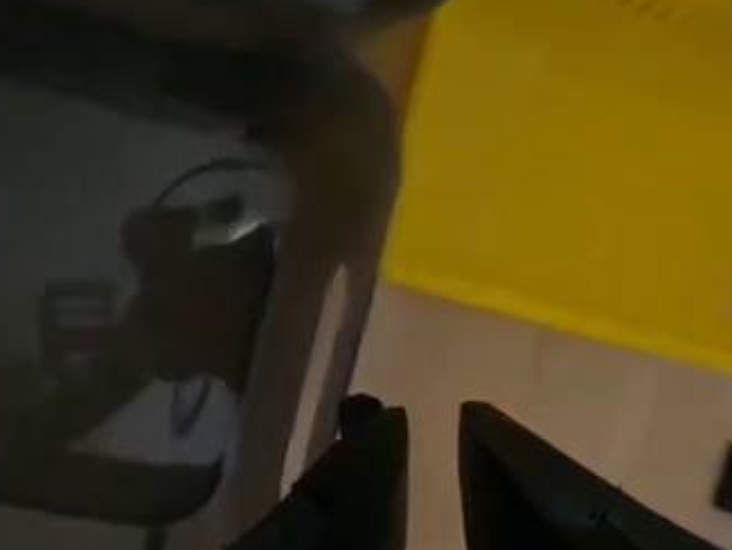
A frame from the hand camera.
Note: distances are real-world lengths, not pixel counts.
the spot at <431, 120> to the spot at <444, 460> dist: 11.1 cm
the spot at <638, 57> to the spot at <685, 120> dist: 2.8 cm
the spot at <588, 170> to the spot at <575, 476> dist: 18.6 cm
